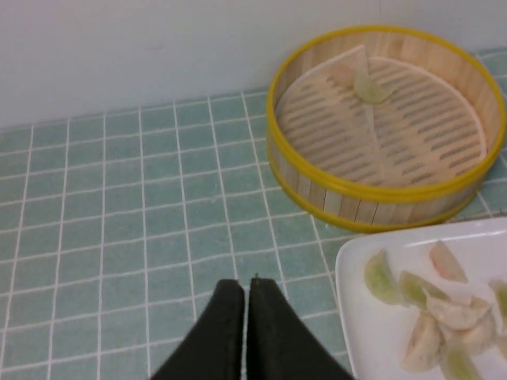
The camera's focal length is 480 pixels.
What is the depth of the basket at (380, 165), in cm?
51.0
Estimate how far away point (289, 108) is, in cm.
59.6
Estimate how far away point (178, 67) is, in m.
0.615
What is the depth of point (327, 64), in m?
0.626
